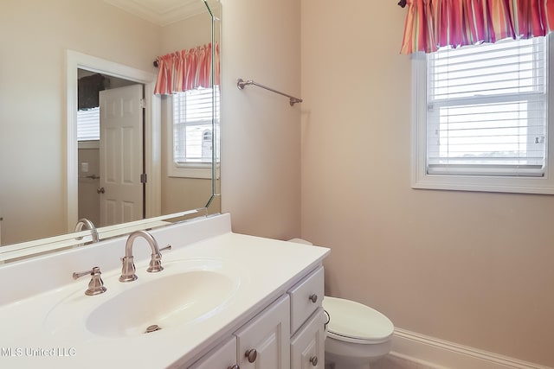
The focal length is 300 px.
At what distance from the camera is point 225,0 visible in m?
1.47

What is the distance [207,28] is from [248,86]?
0.33 m

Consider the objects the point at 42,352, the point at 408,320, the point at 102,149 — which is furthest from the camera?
the point at 408,320

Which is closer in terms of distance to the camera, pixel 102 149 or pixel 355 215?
pixel 102 149

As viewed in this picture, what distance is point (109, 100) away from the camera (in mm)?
1006

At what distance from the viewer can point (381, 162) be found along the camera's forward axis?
183 centimetres

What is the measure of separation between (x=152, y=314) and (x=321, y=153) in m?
1.45

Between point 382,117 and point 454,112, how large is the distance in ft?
1.25

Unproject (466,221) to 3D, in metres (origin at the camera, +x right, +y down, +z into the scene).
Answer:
(1.03, 0.20, 1.64)

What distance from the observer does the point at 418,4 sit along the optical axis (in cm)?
159

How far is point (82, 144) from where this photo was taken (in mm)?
933

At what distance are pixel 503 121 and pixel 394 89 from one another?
1.89 feet

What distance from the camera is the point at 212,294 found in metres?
0.96

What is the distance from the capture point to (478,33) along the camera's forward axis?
1.46 meters

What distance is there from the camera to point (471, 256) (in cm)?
164

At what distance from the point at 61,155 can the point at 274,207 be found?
1161 millimetres

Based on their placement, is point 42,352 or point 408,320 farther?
point 408,320

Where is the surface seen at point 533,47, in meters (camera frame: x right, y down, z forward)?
(1.27, -0.68, 1.48)

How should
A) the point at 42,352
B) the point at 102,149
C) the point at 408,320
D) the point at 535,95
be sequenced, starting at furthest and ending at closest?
the point at 408,320 → the point at 535,95 → the point at 102,149 → the point at 42,352

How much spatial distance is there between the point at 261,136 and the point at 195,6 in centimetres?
70

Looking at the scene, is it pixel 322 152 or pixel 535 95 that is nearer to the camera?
pixel 535 95

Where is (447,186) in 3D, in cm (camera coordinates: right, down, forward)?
(94, 1, 166)

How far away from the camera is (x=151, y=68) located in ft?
3.80
